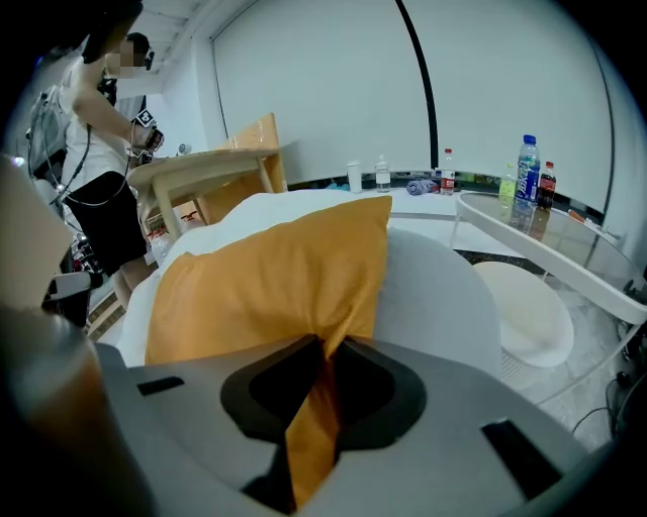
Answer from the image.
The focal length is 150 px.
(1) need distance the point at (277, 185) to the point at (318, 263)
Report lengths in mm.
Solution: That's roughly 995 millimetres.
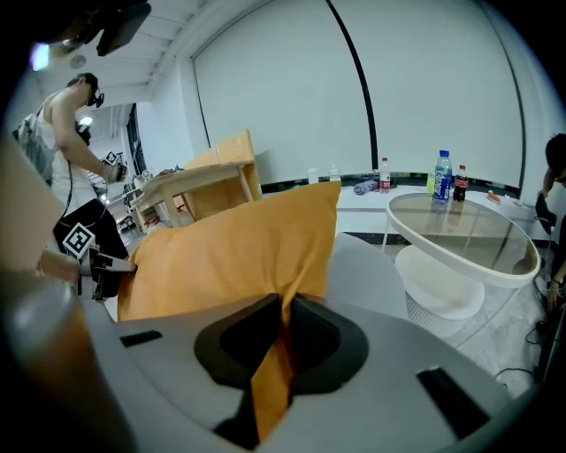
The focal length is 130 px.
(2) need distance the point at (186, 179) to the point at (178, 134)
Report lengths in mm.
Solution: That's roughly 1410 millimetres.
